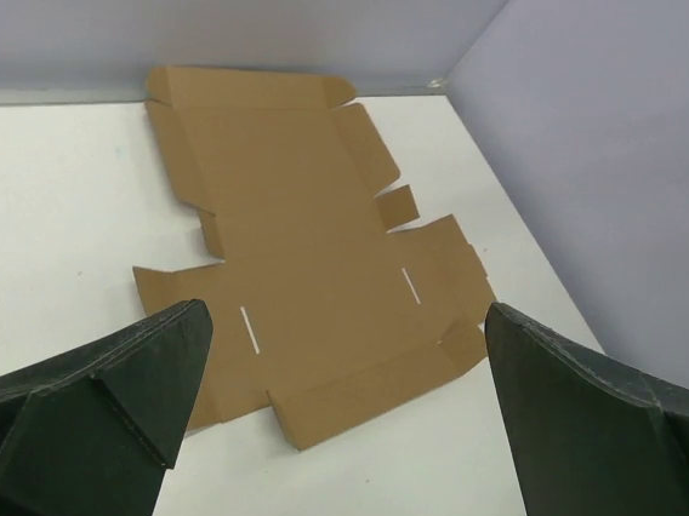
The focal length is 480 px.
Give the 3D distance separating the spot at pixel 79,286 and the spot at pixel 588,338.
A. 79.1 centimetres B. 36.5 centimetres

A

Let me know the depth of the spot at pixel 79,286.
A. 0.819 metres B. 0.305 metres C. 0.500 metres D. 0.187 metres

C

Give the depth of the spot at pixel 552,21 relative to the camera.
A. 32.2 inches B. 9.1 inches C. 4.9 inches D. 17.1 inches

A

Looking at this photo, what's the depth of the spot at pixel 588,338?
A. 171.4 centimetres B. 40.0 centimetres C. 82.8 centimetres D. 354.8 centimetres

C

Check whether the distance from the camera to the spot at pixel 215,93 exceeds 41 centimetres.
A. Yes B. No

A

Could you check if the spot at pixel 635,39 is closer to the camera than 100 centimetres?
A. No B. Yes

B

